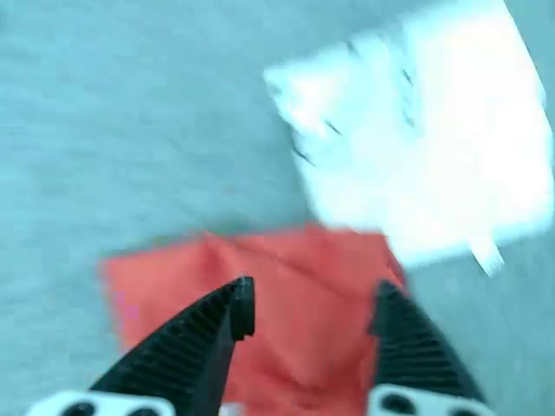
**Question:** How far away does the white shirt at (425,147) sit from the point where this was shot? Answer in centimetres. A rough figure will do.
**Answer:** roughly 27 cm

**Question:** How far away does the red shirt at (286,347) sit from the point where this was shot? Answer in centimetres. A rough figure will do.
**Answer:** roughly 25 cm

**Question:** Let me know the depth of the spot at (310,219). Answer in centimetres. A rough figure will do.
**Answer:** roughly 26 cm

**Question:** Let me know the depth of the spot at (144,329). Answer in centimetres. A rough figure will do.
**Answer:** roughly 23 cm

